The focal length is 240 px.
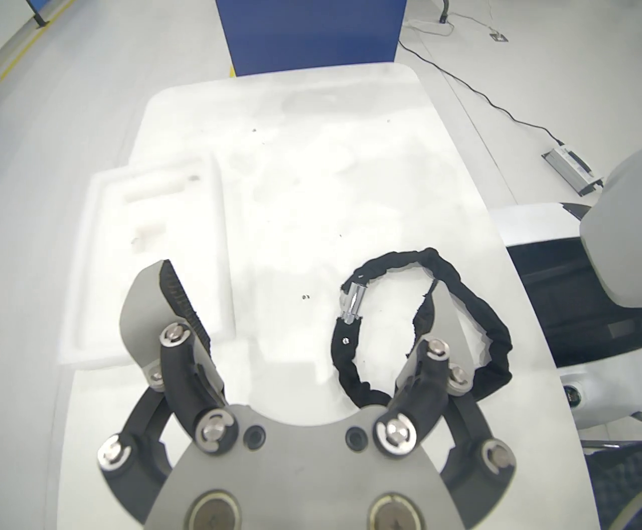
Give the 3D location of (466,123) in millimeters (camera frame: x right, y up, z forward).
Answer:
(891, 819, 1287)

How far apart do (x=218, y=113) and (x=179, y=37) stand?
2218 mm

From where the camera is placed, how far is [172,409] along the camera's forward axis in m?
0.069

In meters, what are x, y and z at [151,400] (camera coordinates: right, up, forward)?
(-0.054, -0.045, 0.080)

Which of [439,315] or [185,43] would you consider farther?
[185,43]

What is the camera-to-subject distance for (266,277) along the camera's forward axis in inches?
12.87

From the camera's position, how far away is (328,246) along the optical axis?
342mm

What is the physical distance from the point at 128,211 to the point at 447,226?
472mm

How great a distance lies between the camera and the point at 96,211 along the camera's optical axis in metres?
0.342

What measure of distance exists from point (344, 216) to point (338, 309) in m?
0.145

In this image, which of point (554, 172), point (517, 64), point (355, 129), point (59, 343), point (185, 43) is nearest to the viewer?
point (59, 343)

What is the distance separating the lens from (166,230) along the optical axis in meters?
0.331

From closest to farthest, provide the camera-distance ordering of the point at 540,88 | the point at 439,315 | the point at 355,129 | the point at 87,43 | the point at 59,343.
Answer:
1. the point at 439,315
2. the point at 59,343
3. the point at 355,129
4. the point at 540,88
5. the point at 87,43

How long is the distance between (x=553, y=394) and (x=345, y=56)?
2.428ft

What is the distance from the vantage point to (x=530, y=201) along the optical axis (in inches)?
42.13

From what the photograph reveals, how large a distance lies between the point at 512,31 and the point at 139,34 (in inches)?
122.79

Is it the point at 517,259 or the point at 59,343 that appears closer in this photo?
the point at 59,343

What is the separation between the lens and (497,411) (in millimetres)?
245

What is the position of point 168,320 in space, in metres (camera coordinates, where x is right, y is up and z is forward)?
(-0.051, -0.019, 0.087)

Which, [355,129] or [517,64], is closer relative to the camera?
[355,129]

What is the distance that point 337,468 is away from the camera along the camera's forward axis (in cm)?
5.2

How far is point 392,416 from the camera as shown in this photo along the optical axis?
2.38 inches

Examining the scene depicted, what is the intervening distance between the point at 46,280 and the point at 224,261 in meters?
1.279
